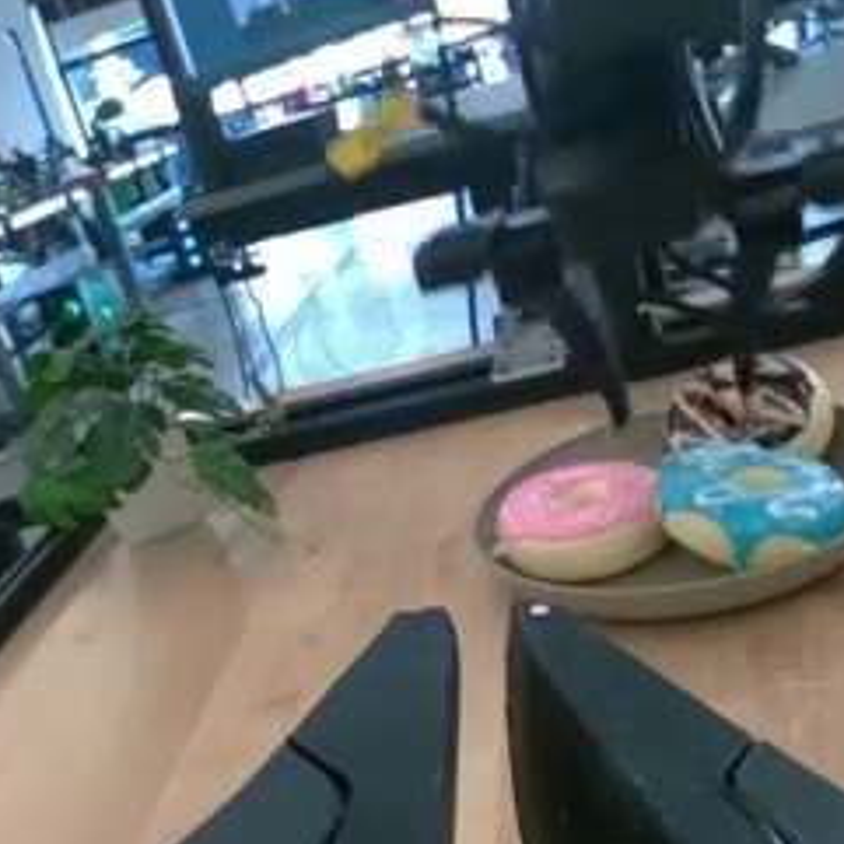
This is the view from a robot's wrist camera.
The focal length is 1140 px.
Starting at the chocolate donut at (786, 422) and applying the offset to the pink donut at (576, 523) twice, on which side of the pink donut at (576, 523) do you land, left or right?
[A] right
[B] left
B

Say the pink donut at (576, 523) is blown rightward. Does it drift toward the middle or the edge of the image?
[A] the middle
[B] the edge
B

